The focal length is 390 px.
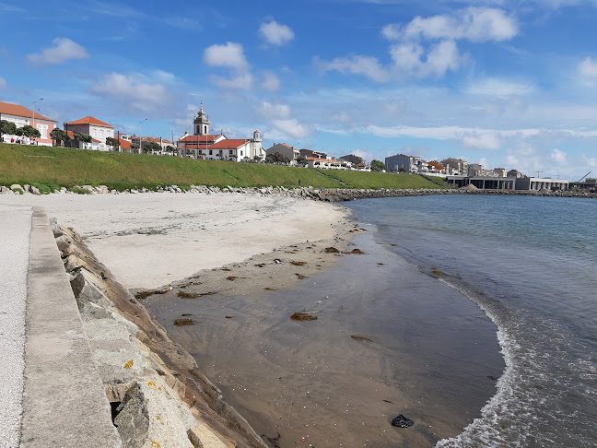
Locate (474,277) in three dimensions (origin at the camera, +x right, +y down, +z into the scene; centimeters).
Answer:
(725, 223, 1597)

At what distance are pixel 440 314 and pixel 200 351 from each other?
682 cm

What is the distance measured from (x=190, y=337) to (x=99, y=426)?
19.9 feet

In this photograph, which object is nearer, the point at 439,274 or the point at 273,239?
the point at 439,274

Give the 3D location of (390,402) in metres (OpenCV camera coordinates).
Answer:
(1.55, 3.01, 6.53)

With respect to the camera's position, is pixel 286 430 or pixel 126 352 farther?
pixel 286 430

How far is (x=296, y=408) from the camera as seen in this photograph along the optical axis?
615 centimetres

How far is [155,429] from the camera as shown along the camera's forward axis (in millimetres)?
3010

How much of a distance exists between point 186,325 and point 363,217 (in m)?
35.7

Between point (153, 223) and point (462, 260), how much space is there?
57.3 ft

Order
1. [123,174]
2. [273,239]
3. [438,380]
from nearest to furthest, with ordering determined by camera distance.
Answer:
[438,380] < [273,239] < [123,174]

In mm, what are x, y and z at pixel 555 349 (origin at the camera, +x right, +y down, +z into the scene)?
(5950, 2916, 8961)

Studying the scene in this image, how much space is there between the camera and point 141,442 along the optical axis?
2.80 metres

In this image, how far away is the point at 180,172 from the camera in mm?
63188

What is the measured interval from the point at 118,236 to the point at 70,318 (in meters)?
14.8

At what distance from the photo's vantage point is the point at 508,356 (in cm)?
852

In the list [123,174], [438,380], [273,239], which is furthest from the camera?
[123,174]

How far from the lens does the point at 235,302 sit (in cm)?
1072

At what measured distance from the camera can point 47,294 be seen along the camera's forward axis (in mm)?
5500

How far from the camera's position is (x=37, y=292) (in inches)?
220

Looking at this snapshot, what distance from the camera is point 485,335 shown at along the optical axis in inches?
383

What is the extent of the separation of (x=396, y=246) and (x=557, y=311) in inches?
451

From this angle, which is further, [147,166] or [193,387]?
[147,166]
